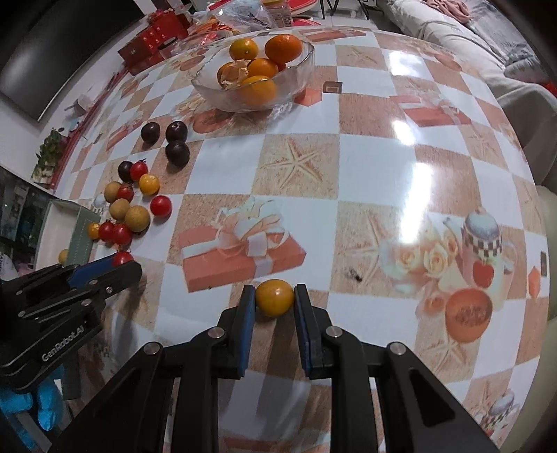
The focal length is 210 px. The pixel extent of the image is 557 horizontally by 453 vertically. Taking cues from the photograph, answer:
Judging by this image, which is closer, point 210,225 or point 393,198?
point 393,198

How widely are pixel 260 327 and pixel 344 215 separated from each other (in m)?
0.095

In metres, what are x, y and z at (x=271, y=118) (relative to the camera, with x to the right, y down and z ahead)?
(-0.002, -0.116, 0.185)

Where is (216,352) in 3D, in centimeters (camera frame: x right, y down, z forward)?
(-2.1, 4.1, 6.8)

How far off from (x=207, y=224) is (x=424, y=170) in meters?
0.184

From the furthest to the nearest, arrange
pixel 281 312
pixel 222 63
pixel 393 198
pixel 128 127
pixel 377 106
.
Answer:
pixel 128 127 > pixel 222 63 > pixel 377 106 > pixel 393 198 > pixel 281 312

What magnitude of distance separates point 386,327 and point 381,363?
6.6cm

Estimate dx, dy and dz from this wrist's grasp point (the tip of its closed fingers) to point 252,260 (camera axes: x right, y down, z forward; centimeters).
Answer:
(-1.6, -2.1, 2.0)

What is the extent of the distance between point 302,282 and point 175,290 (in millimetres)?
101

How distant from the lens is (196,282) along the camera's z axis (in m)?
0.155

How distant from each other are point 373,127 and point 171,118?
0.242m

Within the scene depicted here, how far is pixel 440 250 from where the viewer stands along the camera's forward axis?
0.119m

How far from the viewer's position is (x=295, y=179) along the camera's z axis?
6.28 inches

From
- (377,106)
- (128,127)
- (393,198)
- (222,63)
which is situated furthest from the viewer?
(128,127)

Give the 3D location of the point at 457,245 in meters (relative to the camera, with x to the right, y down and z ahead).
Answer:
(0.137, 0.005, 0.116)

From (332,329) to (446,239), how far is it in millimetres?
118

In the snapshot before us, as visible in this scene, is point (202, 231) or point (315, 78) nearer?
point (202, 231)

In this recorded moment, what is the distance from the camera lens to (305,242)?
0.474 feet

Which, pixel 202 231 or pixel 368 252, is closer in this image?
pixel 368 252

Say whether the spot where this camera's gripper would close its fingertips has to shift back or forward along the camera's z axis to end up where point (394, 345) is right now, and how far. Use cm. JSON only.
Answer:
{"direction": "back", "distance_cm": 6.6}

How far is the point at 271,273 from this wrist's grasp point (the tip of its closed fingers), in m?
0.020

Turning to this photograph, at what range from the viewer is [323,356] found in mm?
66

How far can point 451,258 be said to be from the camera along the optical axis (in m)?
0.115

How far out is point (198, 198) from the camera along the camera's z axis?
0.579ft

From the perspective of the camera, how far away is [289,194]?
157mm

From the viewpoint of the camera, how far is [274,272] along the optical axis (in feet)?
0.472

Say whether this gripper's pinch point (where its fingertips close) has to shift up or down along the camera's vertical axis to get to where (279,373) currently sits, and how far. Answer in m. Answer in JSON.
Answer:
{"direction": "down", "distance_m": 0.054}
